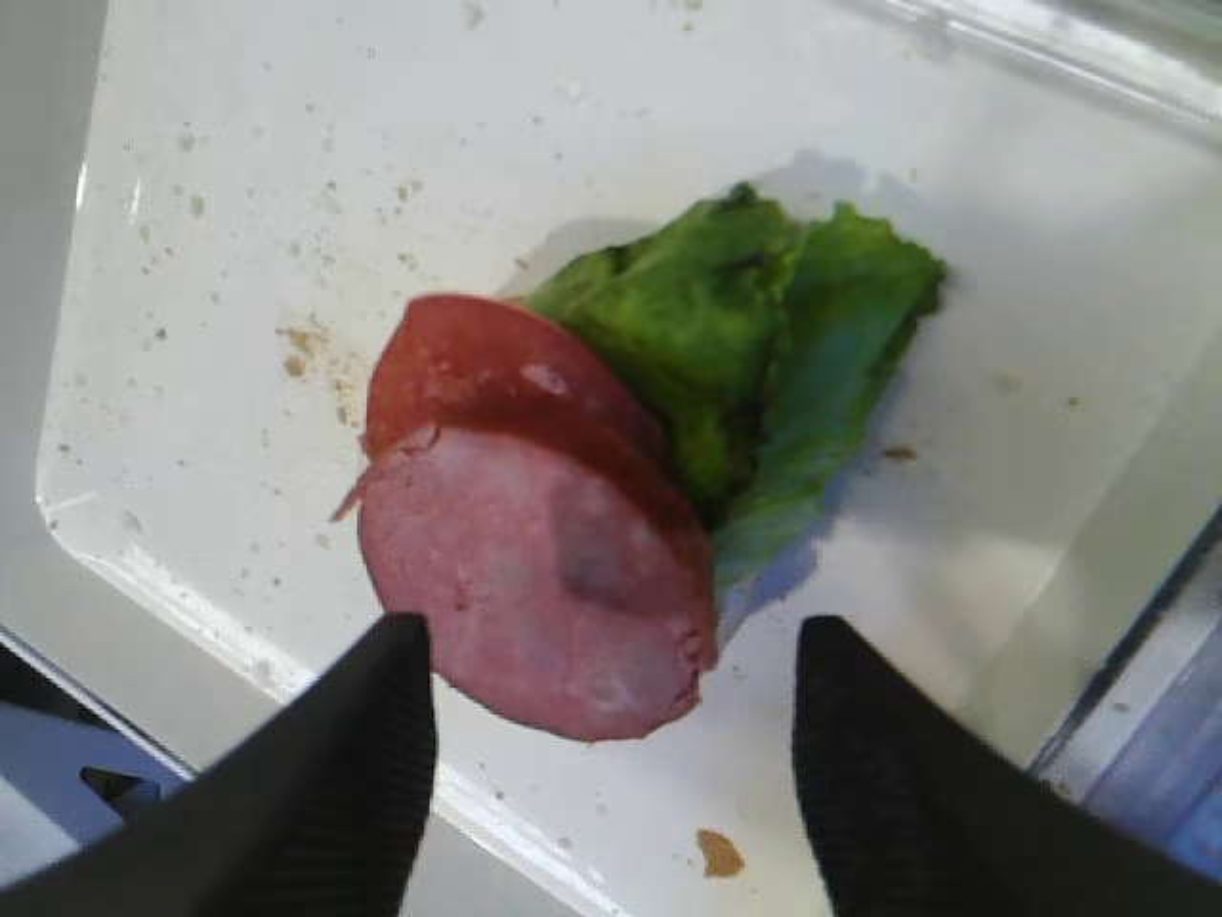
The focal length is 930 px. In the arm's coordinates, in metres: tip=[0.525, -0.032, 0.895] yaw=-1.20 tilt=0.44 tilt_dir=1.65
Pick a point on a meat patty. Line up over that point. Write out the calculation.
Meat patty: at (461, 348)
Spot straight below the gripper: (678, 614)
Offset right in the picture ≈ -0.042 m
Offset up in the picture ≈ 0.036 m
Picture right, in the arm's axes = (cos(yaw), sin(yaw)) = (cos(-1.20), sin(-1.20)) = (0.362, -0.932)
Picture up, in the arm's axes = (-sin(yaw), cos(yaw)) = (0.932, 0.362)
Move = offset right * picture right + offset up * picture up = -0.042 * (0.362, -0.932) + 0.036 * (0.932, 0.362) = (0.018, 0.052) m
Target = tip + move = (0.525, -0.032) + (0.018, 0.052) = (0.543, 0.020) m
Distance to move = sqrt(0.018^2 + 0.052^2) = 0.055 m
Lined up already (within 0.02 m)? 0.055 >= 0.02, so no
